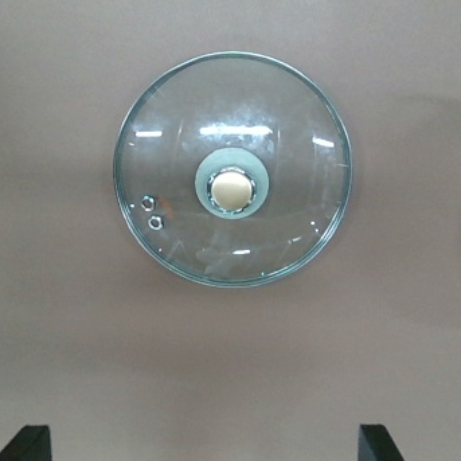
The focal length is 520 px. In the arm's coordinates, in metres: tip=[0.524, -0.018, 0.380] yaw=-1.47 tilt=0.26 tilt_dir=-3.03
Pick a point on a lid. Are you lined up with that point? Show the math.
Lid: pixel (233, 160)
Spot straight below the gripper: (225, 185)
Offset right in the image: about 0.007 m
Offset up in the image: about 0.017 m
Image right, in the arm's axes = (cos(yaw), sin(yaw)) = (cos(-1.47), sin(-1.47)) = (0.101, -0.995)
Image up, in the arm's axes = (-sin(yaw), cos(yaw)) = (0.995, 0.101)
Move = offset right * image right + offset up * image up = 0.007 * (0.101, -0.995) + 0.017 * (0.995, 0.101) = (0.018, -0.005) m
New position = tip + move = (0.524, -0.018) + (0.018, -0.005) = (0.542, -0.023) m
Distance to move = sqrt(0.018^2 + (-0.005)^2) = 0.019 m
Lined up (within 0.02 m)? 0.019 < 0.02, so yes
